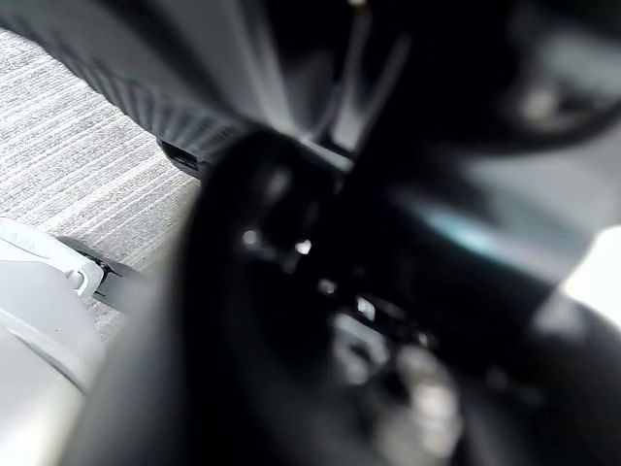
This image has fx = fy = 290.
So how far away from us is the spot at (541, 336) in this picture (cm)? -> Approx. 8.4 cm
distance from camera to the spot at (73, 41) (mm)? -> Approx. 89 mm
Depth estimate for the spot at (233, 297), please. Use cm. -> Approx. 7.3 cm
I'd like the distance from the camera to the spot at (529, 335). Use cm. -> Approx. 8.5 cm
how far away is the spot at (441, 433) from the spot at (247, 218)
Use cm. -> Approx. 7.9 cm
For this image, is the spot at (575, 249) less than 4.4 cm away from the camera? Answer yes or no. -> No
